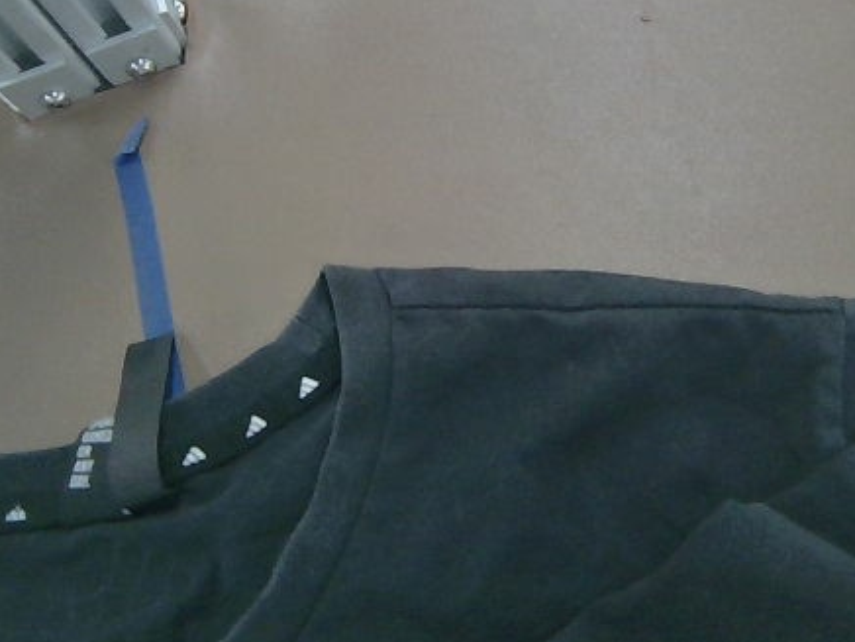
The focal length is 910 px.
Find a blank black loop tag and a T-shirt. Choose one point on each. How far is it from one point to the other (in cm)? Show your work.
Blank black loop tag: at (134, 476), depth ≈ 25.7 cm
T-shirt: at (473, 480), depth ≈ 24.9 cm
Gap in the image plane ≈ 9.6 cm
Depth gap = 25.7 − 24.9 = 0.8 cm
Straight-line distance = √(gap in the image plane² + depth gap²) = √(9.6² + 0.8²) = 9.6 cm
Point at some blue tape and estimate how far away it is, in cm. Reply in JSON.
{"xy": [130, 167], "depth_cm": 31.7}
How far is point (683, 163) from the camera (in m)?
0.28
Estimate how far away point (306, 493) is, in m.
0.26
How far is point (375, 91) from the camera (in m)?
0.32
